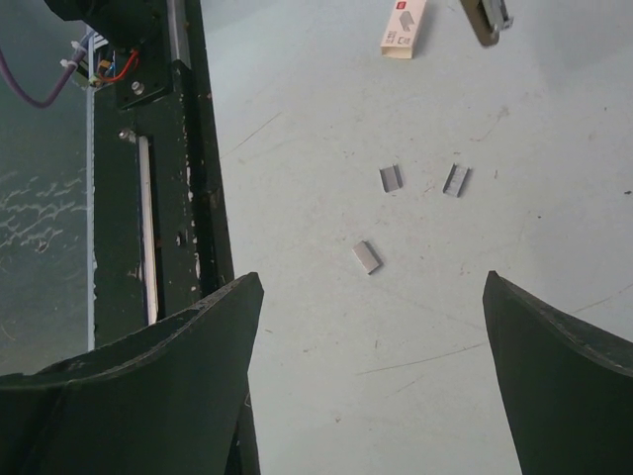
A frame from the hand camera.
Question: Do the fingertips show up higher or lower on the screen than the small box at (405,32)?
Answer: Lower

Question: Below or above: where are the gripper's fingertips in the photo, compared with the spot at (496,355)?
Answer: Above

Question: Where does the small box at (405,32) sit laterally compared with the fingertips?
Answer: Right 2.9 cm

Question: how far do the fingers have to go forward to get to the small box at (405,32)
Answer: 30.5 cm

